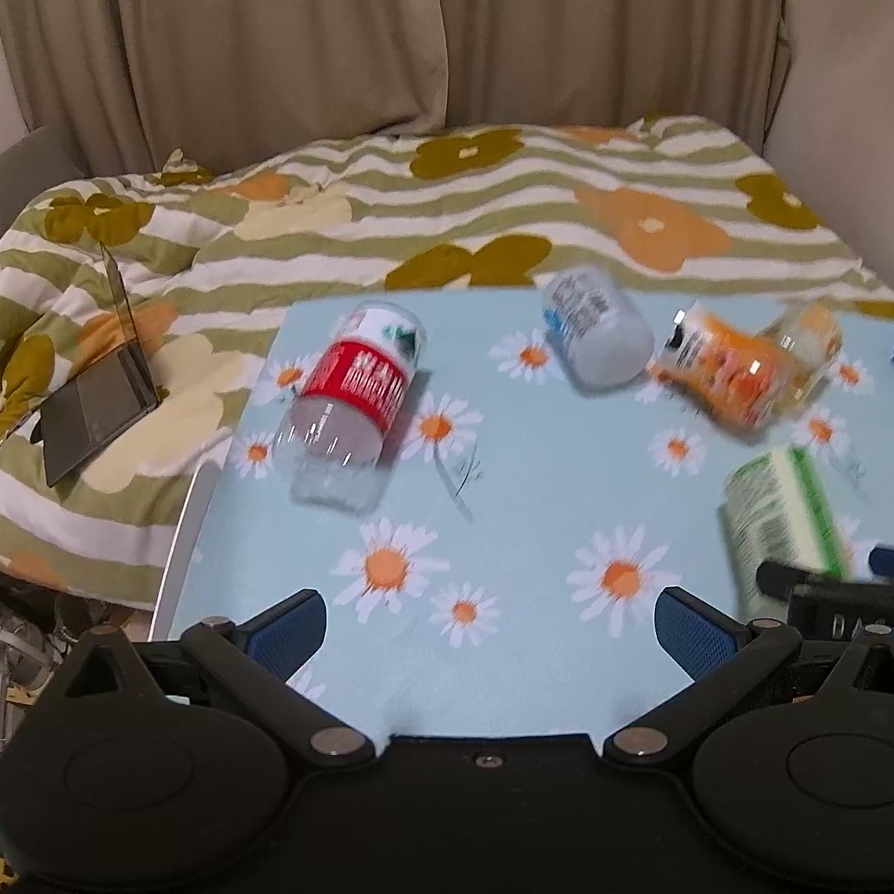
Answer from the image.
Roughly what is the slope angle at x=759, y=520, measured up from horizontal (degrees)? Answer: 76 degrees
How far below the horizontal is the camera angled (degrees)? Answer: 52 degrees
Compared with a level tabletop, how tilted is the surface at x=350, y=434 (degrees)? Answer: 71 degrees
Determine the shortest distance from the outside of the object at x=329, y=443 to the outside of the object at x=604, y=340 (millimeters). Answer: 88 millimeters
